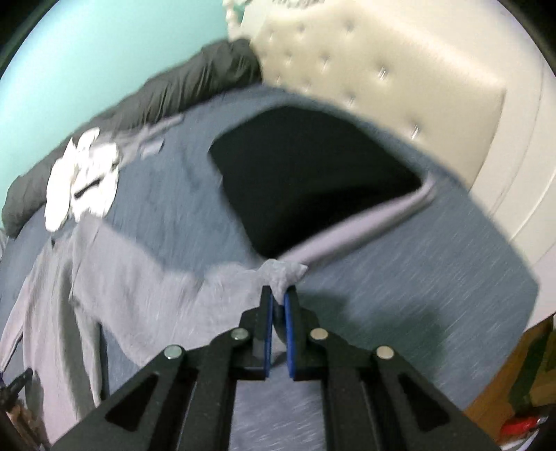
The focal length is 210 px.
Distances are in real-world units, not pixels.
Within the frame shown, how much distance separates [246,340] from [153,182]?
507 mm

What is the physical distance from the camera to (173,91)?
668 millimetres

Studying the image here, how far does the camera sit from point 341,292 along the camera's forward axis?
0.711ft

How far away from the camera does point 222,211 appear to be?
0.326 metres

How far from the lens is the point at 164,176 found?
1.485 ft

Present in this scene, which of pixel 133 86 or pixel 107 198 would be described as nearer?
pixel 107 198

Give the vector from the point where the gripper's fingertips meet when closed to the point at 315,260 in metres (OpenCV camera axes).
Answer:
(0.039, -0.013, 0.092)

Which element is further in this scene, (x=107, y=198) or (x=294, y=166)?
(x=107, y=198)

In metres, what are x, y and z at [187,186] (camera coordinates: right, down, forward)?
(-0.185, -0.105, 0.401)

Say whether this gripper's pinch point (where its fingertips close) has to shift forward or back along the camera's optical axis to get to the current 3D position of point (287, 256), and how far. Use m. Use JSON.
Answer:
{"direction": "forward", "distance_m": 0.090}

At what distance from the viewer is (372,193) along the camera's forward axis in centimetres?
20.7

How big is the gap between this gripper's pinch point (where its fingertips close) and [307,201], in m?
0.108

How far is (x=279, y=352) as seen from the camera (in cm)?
19.3

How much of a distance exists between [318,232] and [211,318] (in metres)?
0.137

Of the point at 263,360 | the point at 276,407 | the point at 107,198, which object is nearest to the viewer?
the point at 263,360

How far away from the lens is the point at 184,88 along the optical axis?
674 mm

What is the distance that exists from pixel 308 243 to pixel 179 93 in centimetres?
89.1

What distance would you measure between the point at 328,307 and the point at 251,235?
11.3 centimetres

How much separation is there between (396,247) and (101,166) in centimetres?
85.2

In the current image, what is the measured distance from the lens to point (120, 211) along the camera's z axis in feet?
1.341

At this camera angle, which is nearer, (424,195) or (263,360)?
(263,360)

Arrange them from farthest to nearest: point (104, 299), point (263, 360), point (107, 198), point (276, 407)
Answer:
point (107, 198) > point (104, 299) > point (276, 407) > point (263, 360)

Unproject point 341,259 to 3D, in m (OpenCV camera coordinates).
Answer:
(0.073, 0.025, 0.239)

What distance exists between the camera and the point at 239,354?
6.9 centimetres

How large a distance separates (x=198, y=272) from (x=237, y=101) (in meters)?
0.686

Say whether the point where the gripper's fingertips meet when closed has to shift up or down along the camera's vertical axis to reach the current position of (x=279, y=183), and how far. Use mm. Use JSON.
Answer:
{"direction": "up", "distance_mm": 95}

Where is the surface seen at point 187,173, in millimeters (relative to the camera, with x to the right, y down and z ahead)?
(-202, -145, 435)
